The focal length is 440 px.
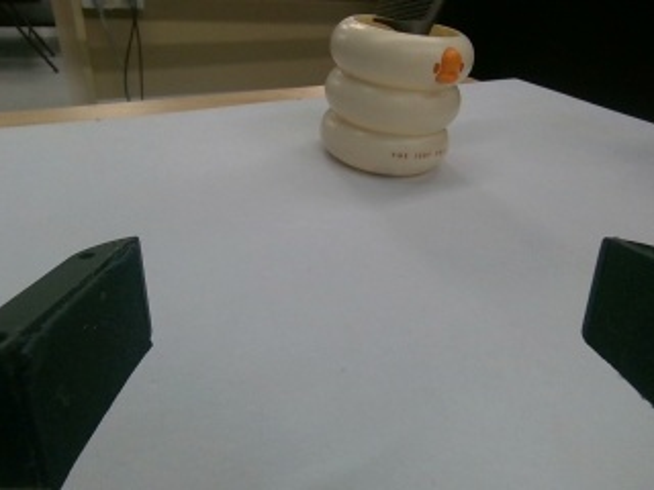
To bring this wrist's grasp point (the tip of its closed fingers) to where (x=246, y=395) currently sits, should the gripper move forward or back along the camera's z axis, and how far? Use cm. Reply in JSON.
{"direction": "forward", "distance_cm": 5.0}

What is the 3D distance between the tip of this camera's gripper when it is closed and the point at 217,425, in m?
0.082

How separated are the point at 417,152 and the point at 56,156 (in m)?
0.253

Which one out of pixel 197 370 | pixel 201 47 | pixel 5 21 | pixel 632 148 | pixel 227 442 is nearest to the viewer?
pixel 227 442

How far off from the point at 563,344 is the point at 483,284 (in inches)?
1.84

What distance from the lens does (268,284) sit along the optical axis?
21.5cm

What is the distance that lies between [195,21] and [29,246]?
4.615 feet

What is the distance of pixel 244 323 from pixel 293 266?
0.155 feet

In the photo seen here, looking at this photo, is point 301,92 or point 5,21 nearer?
point 301,92

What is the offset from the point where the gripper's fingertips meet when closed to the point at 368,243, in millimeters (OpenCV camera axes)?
(16, -7, 143)

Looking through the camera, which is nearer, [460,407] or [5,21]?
[460,407]

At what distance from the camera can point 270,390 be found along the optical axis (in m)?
0.166

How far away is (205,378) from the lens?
0.167 meters

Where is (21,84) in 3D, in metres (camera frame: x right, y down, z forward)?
(-1.733, -0.910, 2.445)

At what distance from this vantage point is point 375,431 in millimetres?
157

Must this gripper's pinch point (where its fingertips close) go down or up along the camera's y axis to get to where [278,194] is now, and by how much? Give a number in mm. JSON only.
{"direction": "up", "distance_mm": 39}

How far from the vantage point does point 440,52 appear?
283 millimetres

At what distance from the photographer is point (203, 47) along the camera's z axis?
144.9cm

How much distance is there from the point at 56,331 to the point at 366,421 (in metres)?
0.123

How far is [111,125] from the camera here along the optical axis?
0.357 metres

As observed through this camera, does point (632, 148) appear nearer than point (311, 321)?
No

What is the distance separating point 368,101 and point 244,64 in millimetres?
1380

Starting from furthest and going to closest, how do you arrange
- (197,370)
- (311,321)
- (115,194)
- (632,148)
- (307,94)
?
(307,94) → (632,148) → (115,194) → (311,321) → (197,370)

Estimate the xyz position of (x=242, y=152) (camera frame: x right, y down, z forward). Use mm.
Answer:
(-65, -72, 339)

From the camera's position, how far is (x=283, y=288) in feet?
0.703

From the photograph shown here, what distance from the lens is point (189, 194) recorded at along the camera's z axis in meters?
0.277

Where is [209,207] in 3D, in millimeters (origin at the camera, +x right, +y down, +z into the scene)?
(-72, -23, 268)
